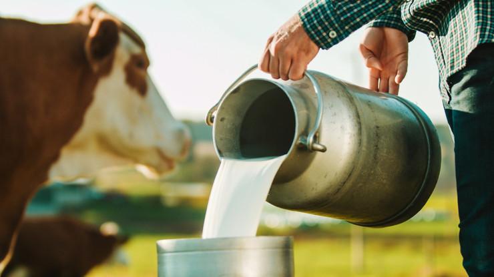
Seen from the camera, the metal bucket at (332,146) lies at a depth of 2.04 m.
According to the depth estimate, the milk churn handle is 1.97 m from the camera.
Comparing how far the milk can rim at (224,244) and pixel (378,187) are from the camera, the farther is pixel (378,187).
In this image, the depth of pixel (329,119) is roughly 2.05 m.
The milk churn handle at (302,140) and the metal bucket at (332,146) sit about 0.09 m from each other.
